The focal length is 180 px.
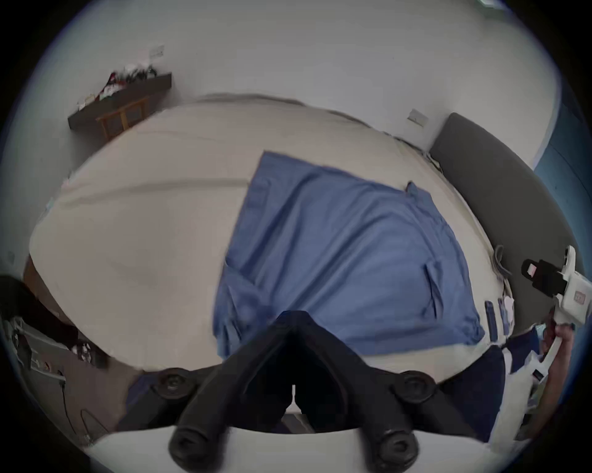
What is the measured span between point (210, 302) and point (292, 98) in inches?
53.73

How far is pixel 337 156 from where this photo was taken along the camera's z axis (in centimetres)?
54.8

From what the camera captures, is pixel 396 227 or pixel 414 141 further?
pixel 414 141

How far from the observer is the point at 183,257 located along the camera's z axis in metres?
0.23

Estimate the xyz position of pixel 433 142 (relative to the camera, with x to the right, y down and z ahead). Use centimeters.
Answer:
(118.0, -82.0, 105.2)

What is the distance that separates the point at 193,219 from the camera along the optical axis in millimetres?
272

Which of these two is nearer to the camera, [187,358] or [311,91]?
[187,358]

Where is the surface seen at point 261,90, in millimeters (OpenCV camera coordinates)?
(-256, -1065, 966)

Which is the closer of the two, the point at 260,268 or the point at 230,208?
the point at 260,268

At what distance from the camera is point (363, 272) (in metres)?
0.28

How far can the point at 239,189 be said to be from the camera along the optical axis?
1.123ft

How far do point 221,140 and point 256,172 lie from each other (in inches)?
8.91

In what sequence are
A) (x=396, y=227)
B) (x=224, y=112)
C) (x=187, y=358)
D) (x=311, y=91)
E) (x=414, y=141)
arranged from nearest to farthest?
(x=187, y=358) → (x=396, y=227) → (x=224, y=112) → (x=311, y=91) → (x=414, y=141)

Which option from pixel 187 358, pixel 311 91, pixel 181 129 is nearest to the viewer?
pixel 187 358

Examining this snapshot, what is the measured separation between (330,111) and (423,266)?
125.1cm

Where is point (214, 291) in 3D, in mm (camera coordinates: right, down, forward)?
(-110, 73, 213)

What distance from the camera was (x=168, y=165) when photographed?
34.9 centimetres

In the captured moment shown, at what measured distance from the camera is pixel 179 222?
0.26 meters

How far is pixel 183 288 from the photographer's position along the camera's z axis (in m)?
0.20

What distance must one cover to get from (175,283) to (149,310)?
59 millimetres

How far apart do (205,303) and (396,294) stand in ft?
1.01

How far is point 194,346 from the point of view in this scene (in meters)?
0.16

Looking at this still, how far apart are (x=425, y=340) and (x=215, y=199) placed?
48.0cm
